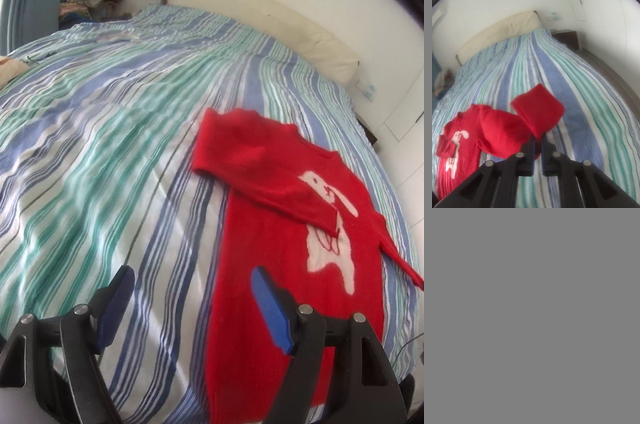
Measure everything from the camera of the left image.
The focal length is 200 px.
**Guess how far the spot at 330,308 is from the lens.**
19.8 centimetres.

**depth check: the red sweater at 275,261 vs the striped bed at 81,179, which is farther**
The red sweater.

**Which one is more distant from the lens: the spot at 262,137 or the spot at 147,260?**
The spot at 262,137.

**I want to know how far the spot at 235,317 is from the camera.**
16.2 centimetres.

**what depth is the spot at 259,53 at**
93.7 centimetres.

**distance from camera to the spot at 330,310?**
19.6 centimetres.

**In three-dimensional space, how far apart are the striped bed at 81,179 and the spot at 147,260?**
11.3 centimetres.

